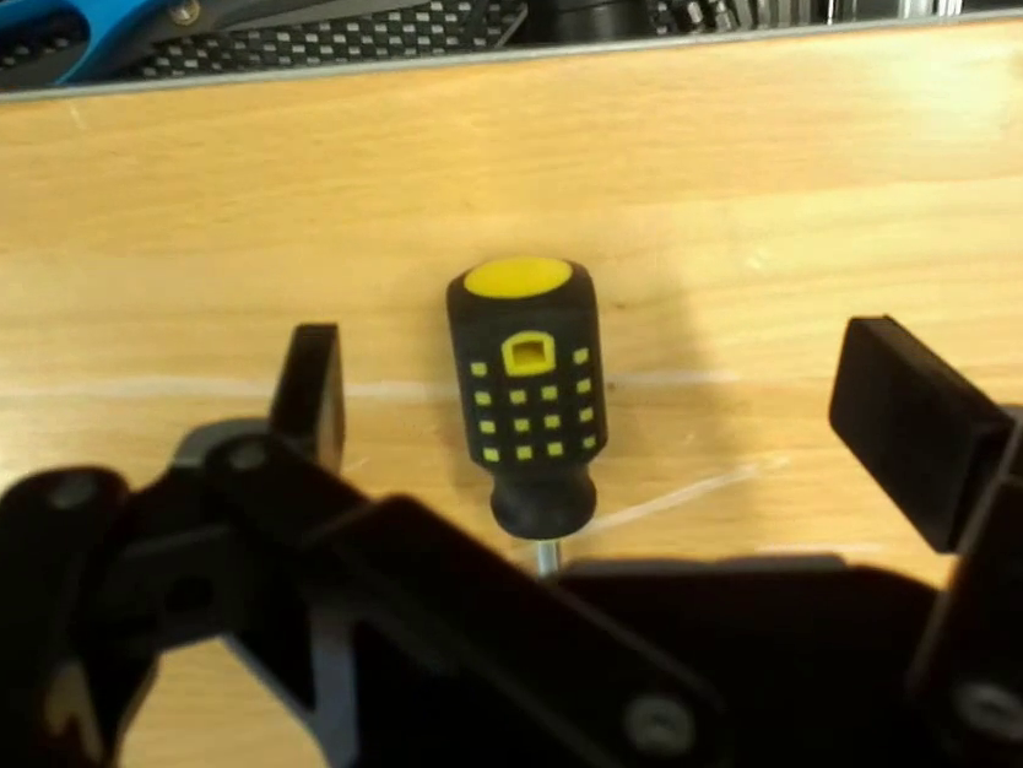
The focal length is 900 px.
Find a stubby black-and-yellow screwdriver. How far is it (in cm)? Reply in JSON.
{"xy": [523, 299], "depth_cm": 23.3}
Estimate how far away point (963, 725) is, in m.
0.068
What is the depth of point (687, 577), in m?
0.092
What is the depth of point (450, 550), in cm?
8.7
